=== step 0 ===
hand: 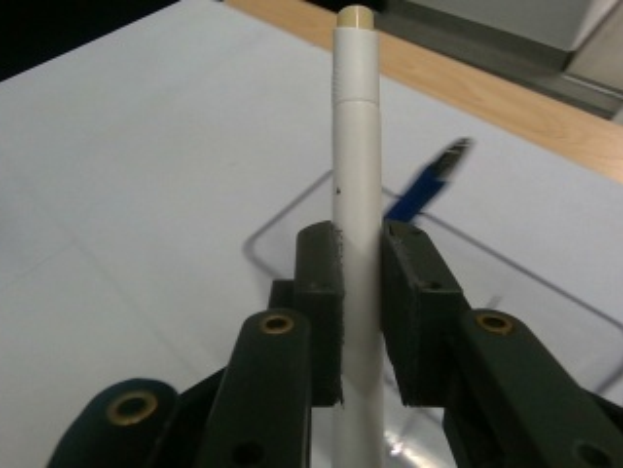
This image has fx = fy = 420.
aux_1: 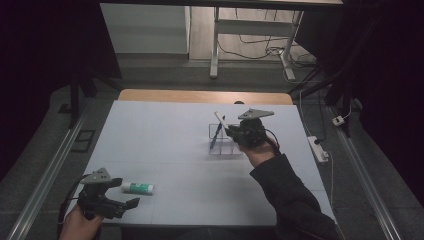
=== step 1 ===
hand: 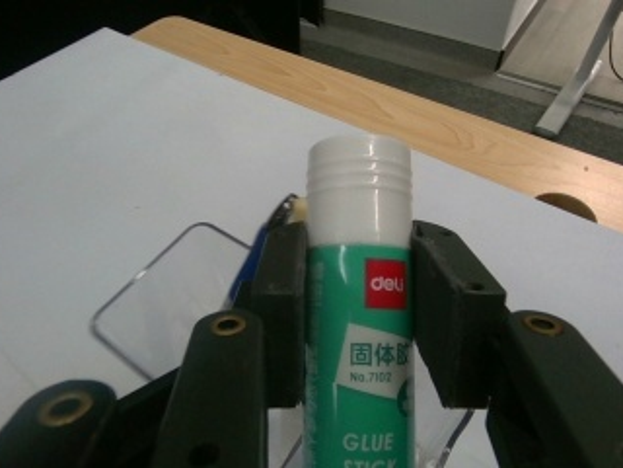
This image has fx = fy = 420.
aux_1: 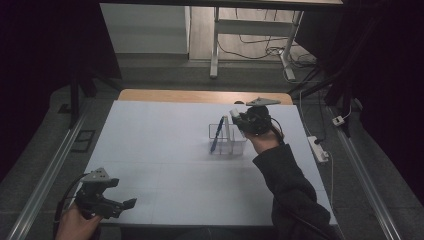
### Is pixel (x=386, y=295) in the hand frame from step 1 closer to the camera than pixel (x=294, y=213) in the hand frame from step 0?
Yes

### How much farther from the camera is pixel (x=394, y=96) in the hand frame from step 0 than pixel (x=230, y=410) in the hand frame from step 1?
33.3 cm

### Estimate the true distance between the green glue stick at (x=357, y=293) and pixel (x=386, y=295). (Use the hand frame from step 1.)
0.6 cm

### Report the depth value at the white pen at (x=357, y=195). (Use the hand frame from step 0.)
9.3 cm

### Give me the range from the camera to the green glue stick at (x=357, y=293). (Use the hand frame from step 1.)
7.9 cm

